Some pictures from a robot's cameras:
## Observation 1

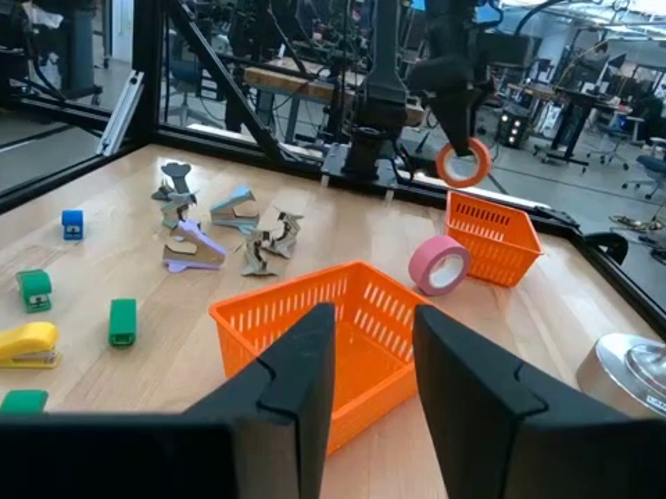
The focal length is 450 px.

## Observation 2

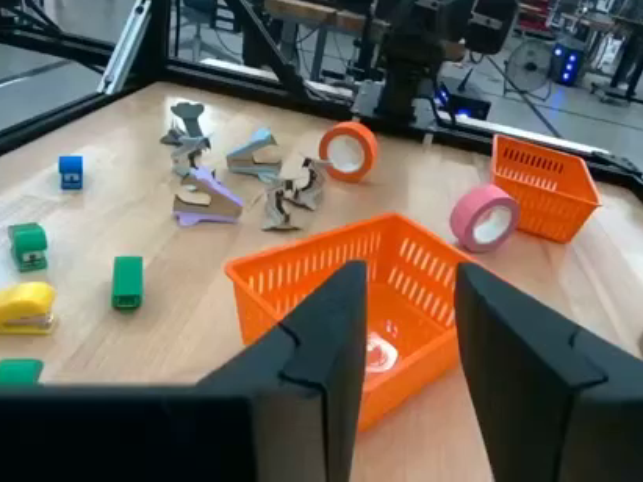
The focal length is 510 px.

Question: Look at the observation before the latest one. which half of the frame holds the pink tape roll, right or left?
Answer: right

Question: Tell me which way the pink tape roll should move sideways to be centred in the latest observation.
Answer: left

